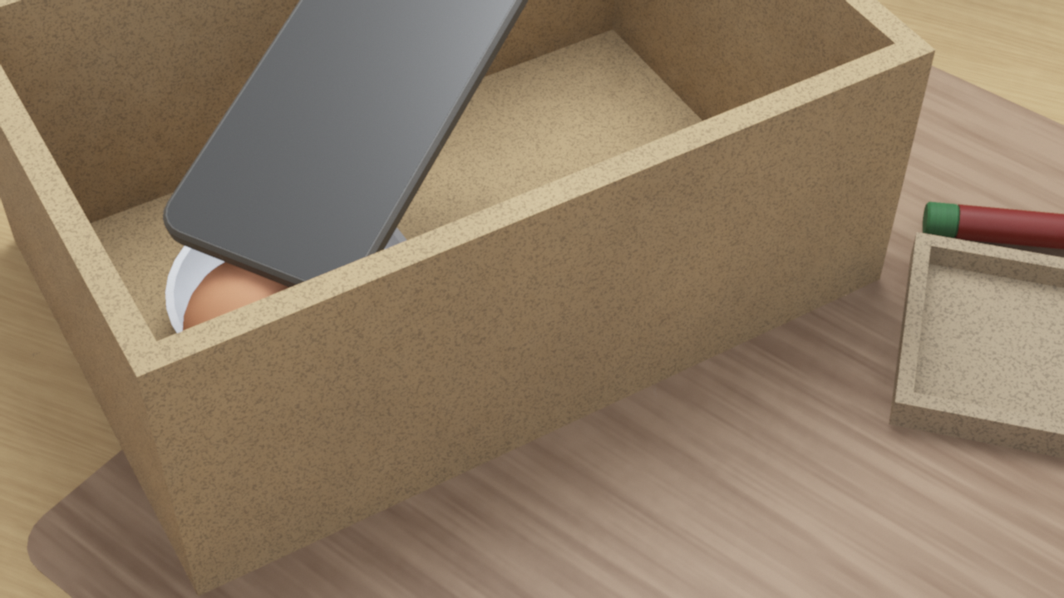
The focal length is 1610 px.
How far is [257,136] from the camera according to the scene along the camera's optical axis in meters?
0.565

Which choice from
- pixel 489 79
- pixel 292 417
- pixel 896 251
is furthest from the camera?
pixel 489 79

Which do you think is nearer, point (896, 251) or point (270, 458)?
point (270, 458)

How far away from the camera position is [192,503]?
52.3 cm

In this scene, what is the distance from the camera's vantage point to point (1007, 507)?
58.6 cm

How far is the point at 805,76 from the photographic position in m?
0.635

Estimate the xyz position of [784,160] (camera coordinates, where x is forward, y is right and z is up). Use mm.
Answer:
(570, 89, 49)

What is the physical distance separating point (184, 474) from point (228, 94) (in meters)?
0.213

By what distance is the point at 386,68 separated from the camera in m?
0.574

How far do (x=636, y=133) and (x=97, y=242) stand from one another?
0.284 m

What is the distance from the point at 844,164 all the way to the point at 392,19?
17.4 cm

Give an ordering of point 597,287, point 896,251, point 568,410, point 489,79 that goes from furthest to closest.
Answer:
point 489,79 → point 896,251 → point 568,410 → point 597,287

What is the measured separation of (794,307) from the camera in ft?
2.103

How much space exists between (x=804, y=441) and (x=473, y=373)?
13.5 centimetres

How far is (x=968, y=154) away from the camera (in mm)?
713

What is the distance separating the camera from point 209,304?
1.787ft

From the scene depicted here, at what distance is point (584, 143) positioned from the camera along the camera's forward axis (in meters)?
0.712

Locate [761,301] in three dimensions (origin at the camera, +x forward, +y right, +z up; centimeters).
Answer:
(62.4, 8.9, -0.1)

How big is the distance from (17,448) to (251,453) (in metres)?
0.130

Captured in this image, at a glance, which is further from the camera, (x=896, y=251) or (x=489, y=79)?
(x=489, y=79)

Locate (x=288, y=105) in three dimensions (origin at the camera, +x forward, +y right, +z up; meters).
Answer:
(0.570, -0.086, 0.069)

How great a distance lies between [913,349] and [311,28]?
0.258m
